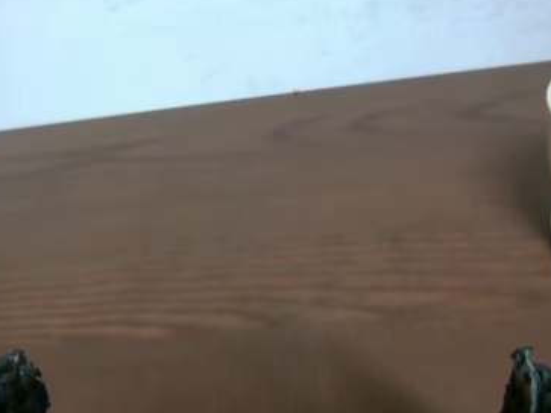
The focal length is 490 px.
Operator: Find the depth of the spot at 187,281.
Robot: 0.357 m.
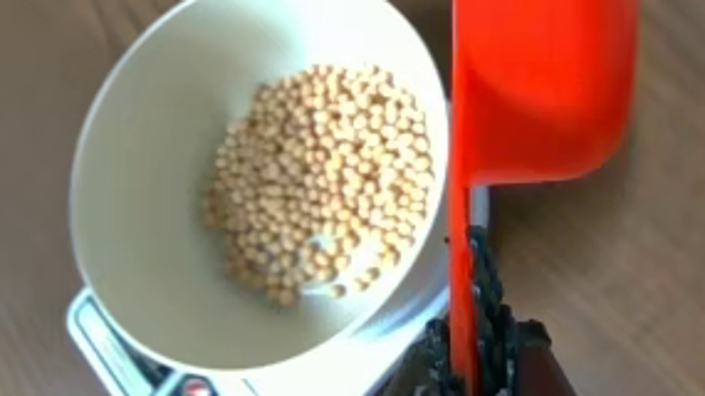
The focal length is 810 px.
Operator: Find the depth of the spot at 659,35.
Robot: 0.376 m.
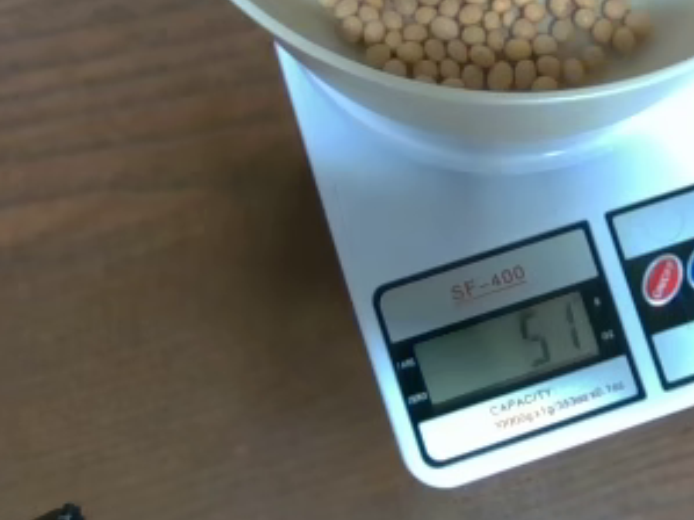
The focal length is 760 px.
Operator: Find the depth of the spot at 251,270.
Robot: 0.251 m.
